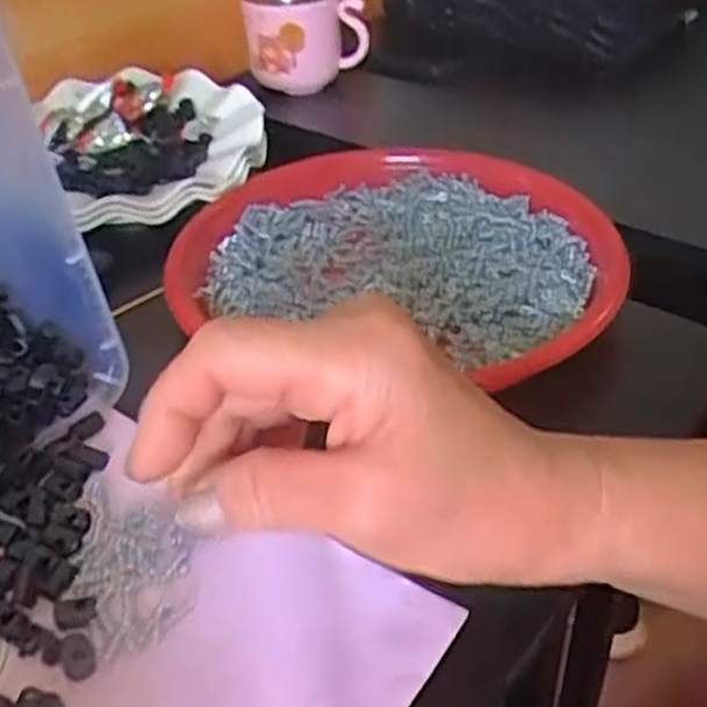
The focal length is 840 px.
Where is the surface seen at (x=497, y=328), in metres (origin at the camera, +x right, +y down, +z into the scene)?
(0.072, -0.012, 0.425)

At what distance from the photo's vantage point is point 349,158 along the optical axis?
0.534 m

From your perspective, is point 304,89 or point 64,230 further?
point 304,89

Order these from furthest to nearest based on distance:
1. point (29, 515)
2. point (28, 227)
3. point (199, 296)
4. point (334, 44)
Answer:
point (334, 44) > point (199, 296) > point (28, 227) > point (29, 515)

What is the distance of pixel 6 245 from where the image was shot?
39.1 cm

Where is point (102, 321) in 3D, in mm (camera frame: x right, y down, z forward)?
(-116, -15, 389)

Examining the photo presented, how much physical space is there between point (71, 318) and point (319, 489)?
0.214 meters

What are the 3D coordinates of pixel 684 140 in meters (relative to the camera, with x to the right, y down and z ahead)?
(0.340, -0.218, 0.867)

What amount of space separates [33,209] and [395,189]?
0.238 metres

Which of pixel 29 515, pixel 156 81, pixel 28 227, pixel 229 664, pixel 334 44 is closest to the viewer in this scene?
pixel 229 664

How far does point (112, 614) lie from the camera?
1.008 feet

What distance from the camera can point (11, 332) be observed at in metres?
0.410

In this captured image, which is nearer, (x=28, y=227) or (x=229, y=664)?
(x=229, y=664)

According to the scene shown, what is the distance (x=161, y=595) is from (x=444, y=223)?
0.853 feet

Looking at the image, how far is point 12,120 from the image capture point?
13.36 inches

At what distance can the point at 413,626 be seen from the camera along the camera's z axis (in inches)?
11.56

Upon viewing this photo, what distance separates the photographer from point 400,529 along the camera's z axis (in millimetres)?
225

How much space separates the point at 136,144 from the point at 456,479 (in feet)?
1.410

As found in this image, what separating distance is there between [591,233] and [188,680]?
12.27 inches

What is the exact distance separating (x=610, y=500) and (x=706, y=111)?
673 millimetres

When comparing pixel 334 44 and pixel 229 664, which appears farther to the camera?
pixel 334 44

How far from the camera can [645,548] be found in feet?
0.830

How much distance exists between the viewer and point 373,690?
28.0 centimetres
